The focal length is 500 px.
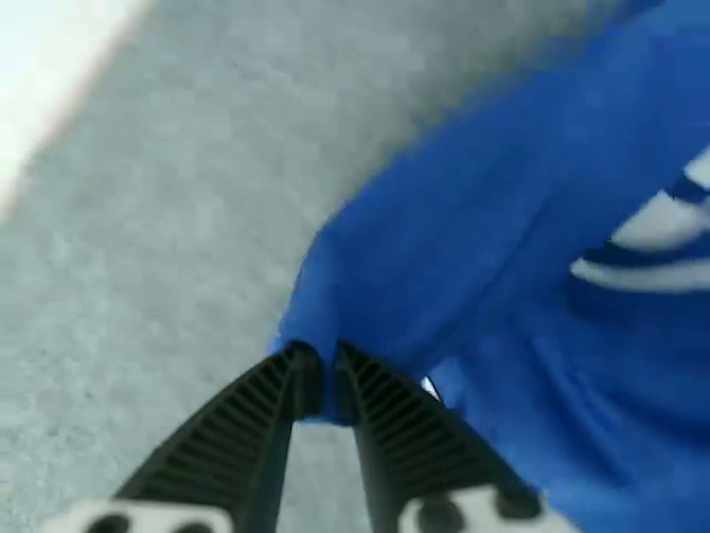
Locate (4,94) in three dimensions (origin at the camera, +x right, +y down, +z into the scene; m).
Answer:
(-0.203, -0.101, 0.291)

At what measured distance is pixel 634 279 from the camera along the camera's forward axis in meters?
0.162

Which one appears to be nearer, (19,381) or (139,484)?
(139,484)

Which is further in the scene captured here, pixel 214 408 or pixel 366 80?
pixel 366 80

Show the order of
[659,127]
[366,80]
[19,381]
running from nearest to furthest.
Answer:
[659,127] < [366,80] < [19,381]

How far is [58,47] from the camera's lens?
28.3 centimetres

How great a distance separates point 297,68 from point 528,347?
15.3 cm

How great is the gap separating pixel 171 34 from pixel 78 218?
0.111 m

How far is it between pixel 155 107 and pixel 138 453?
178 millimetres

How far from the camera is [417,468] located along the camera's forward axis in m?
0.086

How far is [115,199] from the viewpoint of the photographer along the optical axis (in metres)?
0.267

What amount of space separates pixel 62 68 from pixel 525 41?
25.0 centimetres

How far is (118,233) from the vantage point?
0.873 feet

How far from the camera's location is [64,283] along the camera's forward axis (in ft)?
0.927

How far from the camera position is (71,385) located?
279 mm

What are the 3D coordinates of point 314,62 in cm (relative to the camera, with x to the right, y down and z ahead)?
(-1.7, -9.0, 22.0)

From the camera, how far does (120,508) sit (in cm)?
7.3

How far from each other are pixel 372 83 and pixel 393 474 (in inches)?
6.57

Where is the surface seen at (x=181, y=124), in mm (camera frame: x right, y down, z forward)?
(-85, -71, 250)

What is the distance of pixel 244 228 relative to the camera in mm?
234

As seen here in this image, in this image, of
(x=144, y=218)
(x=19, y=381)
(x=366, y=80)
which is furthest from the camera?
(x=19, y=381)

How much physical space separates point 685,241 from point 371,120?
0.122 m

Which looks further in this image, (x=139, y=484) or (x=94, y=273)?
(x=94, y=273)
